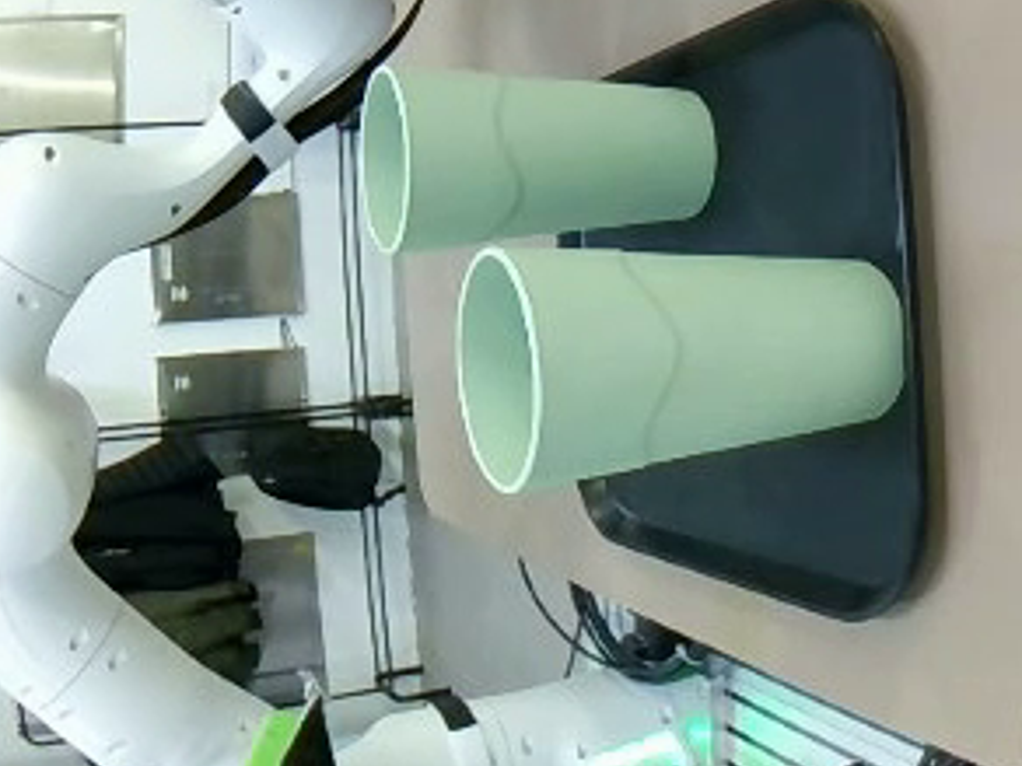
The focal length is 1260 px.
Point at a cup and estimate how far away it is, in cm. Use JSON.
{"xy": [600, 358], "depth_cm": 41.6}
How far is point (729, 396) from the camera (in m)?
0.447
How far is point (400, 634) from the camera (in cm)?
430.6
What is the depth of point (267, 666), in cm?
407.7
